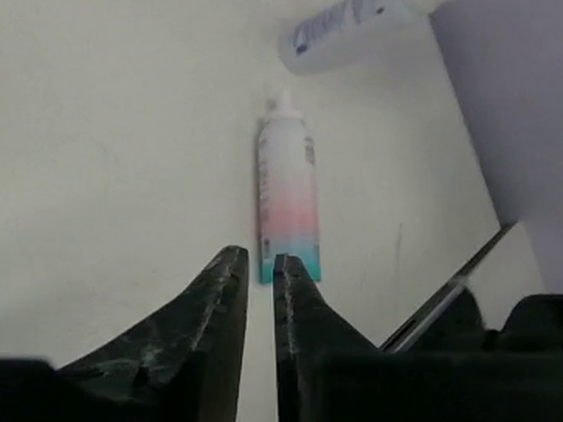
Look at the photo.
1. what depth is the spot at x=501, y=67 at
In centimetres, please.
About 76.4 centimetres.
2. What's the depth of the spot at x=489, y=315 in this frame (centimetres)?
About 72.6 centimetres.
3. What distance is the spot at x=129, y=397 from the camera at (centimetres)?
About 6.2 centimetres.
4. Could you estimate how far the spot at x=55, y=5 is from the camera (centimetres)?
About 39.8 centimetres.
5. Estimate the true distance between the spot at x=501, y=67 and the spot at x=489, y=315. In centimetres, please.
About 31.0 centimetres.
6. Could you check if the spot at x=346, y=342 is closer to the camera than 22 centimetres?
Yes.
